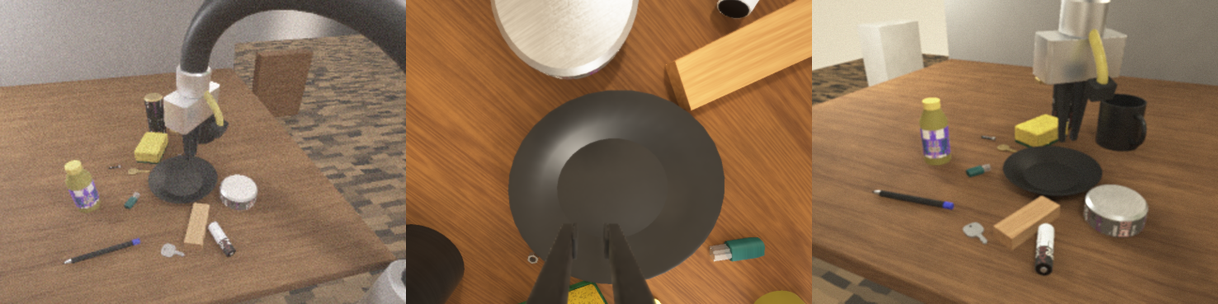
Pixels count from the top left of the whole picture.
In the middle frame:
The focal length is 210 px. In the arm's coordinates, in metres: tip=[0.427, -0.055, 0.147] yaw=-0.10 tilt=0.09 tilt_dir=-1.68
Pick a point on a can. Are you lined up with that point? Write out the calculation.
Can: pixel (564, 11)
Where the gripper would land: (590, 180)
Gap right in the image ≈ -0.014 m
Gap up in the image ≈ 0.115 m
Image right, in the arm's axes = (cos(yaw), sin(yaw)) = (cos(-0.10), sin(-0.10)) = (0.995, -0.100)
Image up, in the arm's axes = (-sin(yaw), cos(yaw)) = (0.100, 0.995)
Move = gap right · image right + gap up · image up = -0.014 · (0.995, -0.100) + 0.115 · (0.100, 0.995) = (-0.002, 0.116) m
Goal = tip + move = (0.427, -0.055) + (-0.002, 0.116) = (0.425, 0.061) m
Distance to move = √((-0.002)² + 0.116²) = 0.116 m
Lined up (within 0.02 m)? 0.116 ≥ 0.02, so no
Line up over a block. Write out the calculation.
Block: pixel (759, 47)
Where the gripper would land: (590, 180)
Gap right in the image ≈ 0.109 m
Gap up in the image ≈ 0.097 m
Image right, in the arm's axes = (cos(yaw), sin(yaw)) = (cos(-0.10), sin(-0.10)) = (0.995, -0.100)
Image up, in the arm's axes = (-sin(yaw), cos(yaw)) = (0.100, 0.995)
Move = gap right · image right + gap up · image up = 0.109 · (0.995, -0.100) + 0.097 · (0.100, 0.995) = (0.118, 0.086) m
Goal = tip + move = (0.427, -0.055) + (0.118, 0.086) = (0.545, 0.031) m
Distance to move = √(0.118² + 0.086²) = 0.146 m
Lined up already (within 0.02 m)? 0.146 ≥ 0.02, so no
